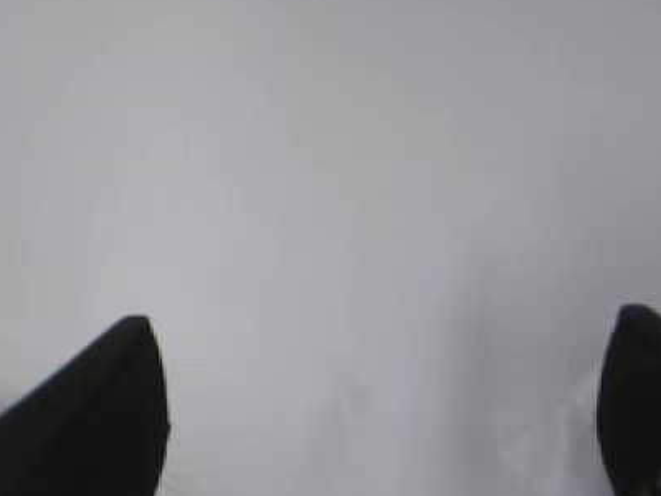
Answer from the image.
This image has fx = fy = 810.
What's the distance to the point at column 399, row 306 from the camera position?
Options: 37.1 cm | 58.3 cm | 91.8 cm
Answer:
37.1 cm
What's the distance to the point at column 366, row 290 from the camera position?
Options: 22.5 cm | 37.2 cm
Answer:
37.2 cm
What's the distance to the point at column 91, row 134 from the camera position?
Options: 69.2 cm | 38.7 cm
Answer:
38.7 cm
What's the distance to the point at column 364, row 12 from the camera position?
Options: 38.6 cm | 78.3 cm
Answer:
38.6 cm
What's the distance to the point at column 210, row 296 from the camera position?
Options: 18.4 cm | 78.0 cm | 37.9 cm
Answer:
37.9 cm
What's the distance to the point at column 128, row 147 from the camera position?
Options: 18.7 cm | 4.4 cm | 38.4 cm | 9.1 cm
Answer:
38.4 cm
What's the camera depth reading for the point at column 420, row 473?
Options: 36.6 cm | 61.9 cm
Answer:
36.6 cm
